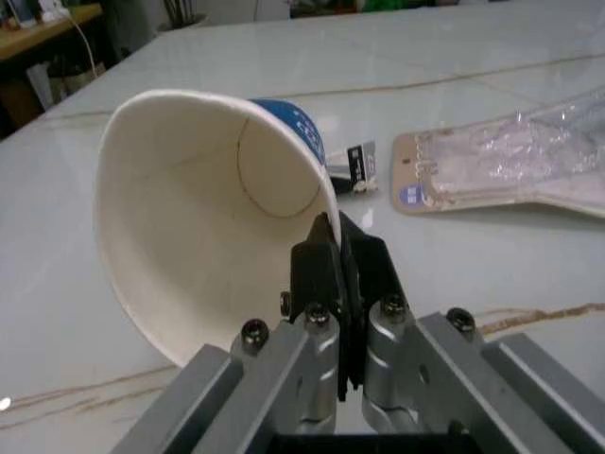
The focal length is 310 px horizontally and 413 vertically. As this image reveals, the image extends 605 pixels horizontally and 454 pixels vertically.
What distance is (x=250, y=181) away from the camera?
0.173 m

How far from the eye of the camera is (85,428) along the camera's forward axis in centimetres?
17.1

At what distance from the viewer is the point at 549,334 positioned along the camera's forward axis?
17.0cm

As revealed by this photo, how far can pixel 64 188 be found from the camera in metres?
0.341

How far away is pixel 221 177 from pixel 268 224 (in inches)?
1.30

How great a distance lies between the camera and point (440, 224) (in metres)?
0.233

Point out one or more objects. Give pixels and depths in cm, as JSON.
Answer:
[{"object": "paper cup", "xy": [212, 218], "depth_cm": 16.5}]

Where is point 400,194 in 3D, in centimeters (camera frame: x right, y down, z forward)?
(8.4, -2.1, 25.6)

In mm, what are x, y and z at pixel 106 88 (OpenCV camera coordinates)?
(-344, -186, 538)

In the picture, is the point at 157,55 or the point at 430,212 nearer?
the point at 430,212

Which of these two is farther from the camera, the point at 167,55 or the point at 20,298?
the point at 167,55

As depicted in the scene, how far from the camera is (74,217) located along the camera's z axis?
0.303 m

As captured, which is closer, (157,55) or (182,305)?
(182,305)

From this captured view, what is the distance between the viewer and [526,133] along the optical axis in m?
0.266

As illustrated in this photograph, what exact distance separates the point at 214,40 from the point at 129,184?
0.592 m

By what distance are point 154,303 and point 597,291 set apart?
0.254 metres

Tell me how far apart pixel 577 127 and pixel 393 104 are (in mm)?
167

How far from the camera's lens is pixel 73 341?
0.688 feet
